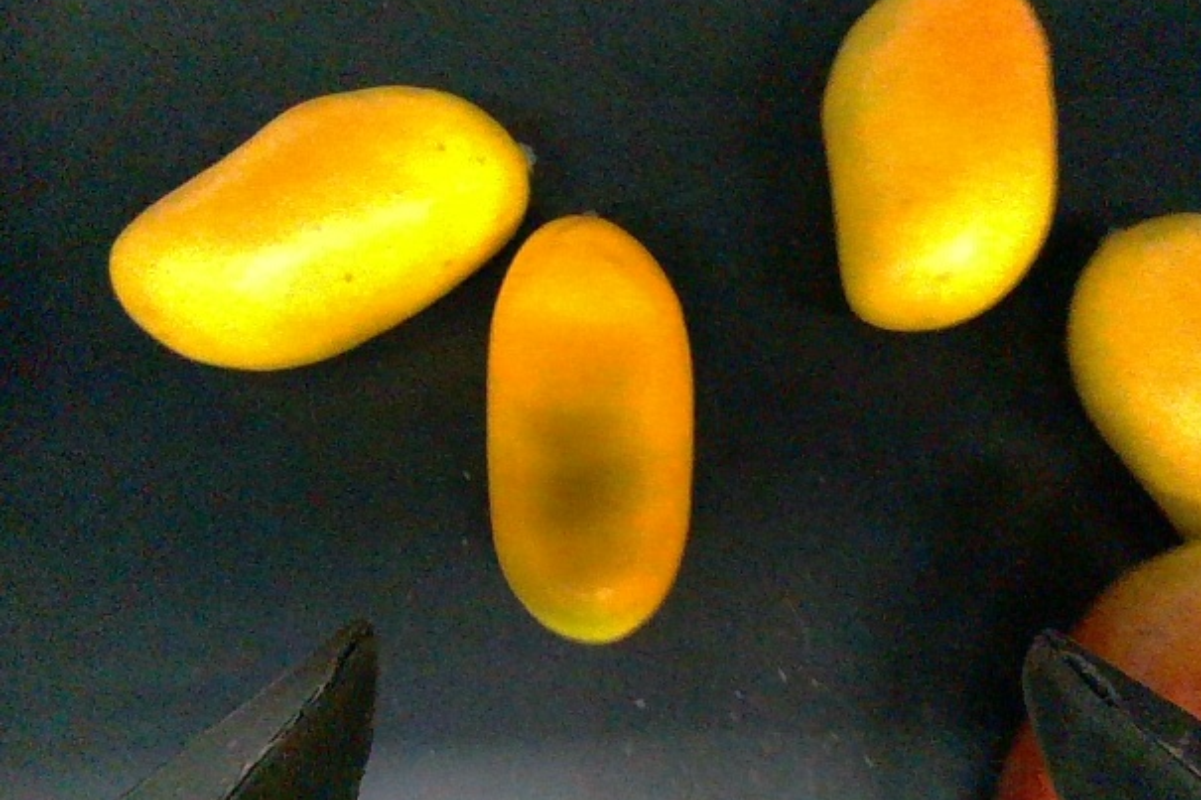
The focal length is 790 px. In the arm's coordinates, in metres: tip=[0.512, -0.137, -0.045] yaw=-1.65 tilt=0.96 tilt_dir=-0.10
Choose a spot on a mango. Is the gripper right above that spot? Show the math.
Mango: at (372, 195)
Spot straight below the gripper: (646, 751)
Offset right in the image: about -0.075 m
Offset up in the image: about 0.128 m
Image right, in the arm's axes = (cos(yaw), sin(yaw)) = (cos(-1.65), sin(-1.65)) = (-0.079, -0.997)
Image up, in the arm's axes = (-sin(yaw), cos(yaw)) = (0.997, -0.079)
Move = offset right * image right + offset up * image up = -0.075 * (-0.079, -0.997) + 0.128 * (0.997, -0.079) = (0.134, 0.065) m
Goal = tip + move = (0.512, -0.137) + (0.134, 0.065) = (0.646, -0.072) m
Distance to move = sqrt(0.134^2 + 0.065^2) = 0.149 m
Lined up (within 0.02 m)? 0.149 >= 0.02, so no
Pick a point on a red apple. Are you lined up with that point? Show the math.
Red apple: at (1180, 622)
Spot straight below the gripper: (646, 751)
Offset right in the image: about 0.111 m
Offset up in the image: about 0.022 m
Image right, in the arm's axes = (cos(yaw), sin(yaw)) = (cos(-1.65), sin(-1.65)) = (-0.079, -0.997)
Image up, in the arm's axes = (-sin(yaw), cos(yaw)) = (0.997, -0.079)
Move = offset right * image right + offset up * image up = 0.111 * (-0.079, -0.997) + 0.022 * (0.997, -0.079) = (0.013, -0.112) m
Goal = tip + move = (0.512, -0.137) + (0.013, -0.112) = (0.525, -0.249) m
Distance to move = sqrt(0.013^2 + (-0.112)^2) = 0.113 m
Lined up (within 0.02 m)? 0.113 >= 0.02, so no
